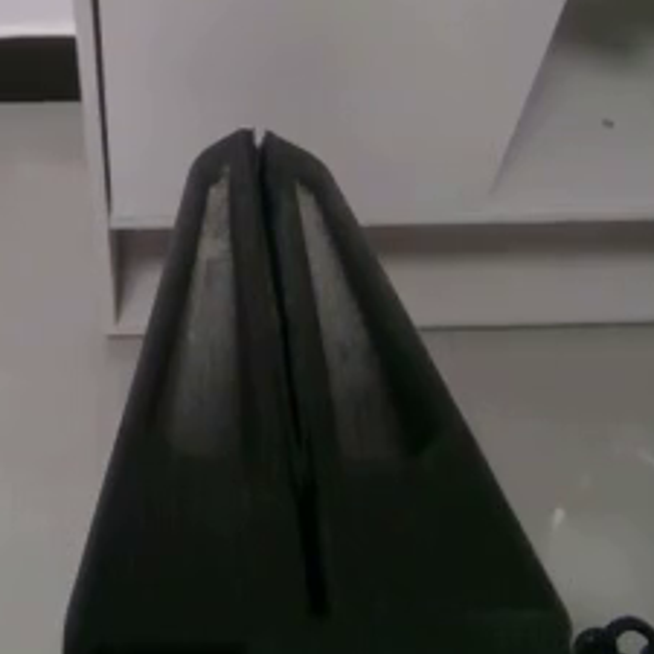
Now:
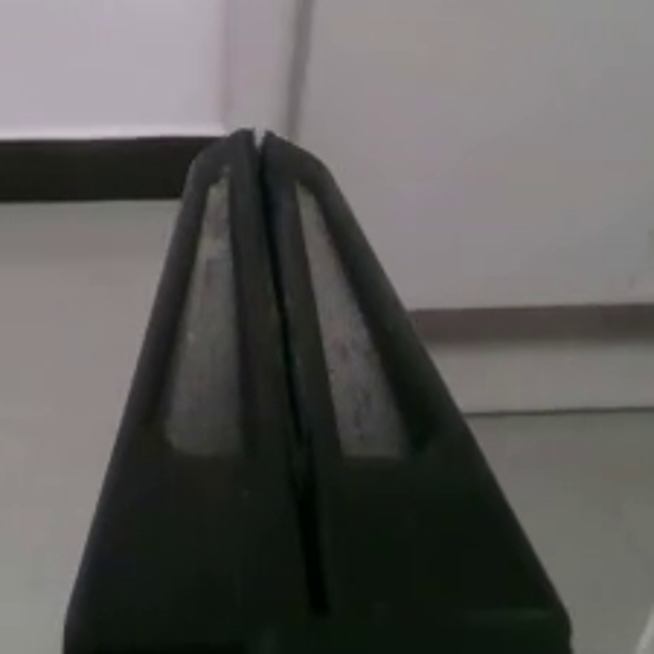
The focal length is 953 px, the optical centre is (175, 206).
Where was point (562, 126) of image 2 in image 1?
[391, 36]
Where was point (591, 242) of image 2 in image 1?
[438, 158]
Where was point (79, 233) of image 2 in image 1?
out of view
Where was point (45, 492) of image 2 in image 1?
out of view
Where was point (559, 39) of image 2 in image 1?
out of view
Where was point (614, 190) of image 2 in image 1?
[457, 104]
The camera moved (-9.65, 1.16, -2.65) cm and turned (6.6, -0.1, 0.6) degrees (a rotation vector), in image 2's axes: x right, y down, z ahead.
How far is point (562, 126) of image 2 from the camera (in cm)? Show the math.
In image 1: (391, 36)
Lens distortion: small
Without the rotation = (391, 36) rotated by (-6.6, 0.1, -0.6) degrees = (389, 145)
Parallax in x = 389 - 562 = -173 px
Pixels from centre = 389 - 175 = 214 px
Depth = (focal length × move right - pixels from centre × move ahead) / parallax = (953 × (-9.65) - 214 × (-2.65)) / (-173) = (-9196.45 - (-567.1)) / (-173) = -8629.35 / (-173) = 49.9 cm
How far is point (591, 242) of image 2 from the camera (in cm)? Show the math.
In image 1: (438, 158)
Lens distortion: small
Without the rotation = (438, 158) rotated by (-6.6, 0.1, -0.6) degrees = (440, 265)
Parallax in x = 440 - 591 = -151 px
Pixels from centre = 440 - 175 = 265 px
Depth = (focal length × move right - pixels from centre × move ahead) / parallax = (953 × (-9.65) - 265 × (-2.65)) / (-151) = (-9196.45 - (-702.25)) / (-151) = -8494.2 / (-151) = 56.3 cm
